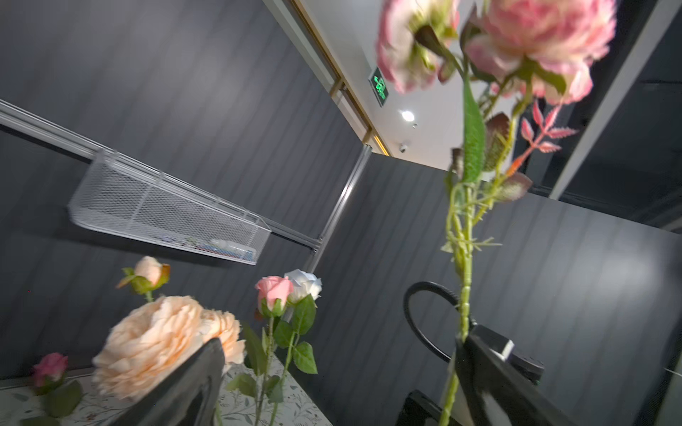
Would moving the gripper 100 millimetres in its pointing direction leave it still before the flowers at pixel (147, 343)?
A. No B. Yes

A.

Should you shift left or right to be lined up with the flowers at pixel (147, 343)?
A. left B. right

A.

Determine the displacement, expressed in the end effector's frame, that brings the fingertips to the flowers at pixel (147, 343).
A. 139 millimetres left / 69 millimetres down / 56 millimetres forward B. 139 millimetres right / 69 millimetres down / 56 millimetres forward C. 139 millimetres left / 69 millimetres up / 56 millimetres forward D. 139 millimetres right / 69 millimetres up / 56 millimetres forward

A.

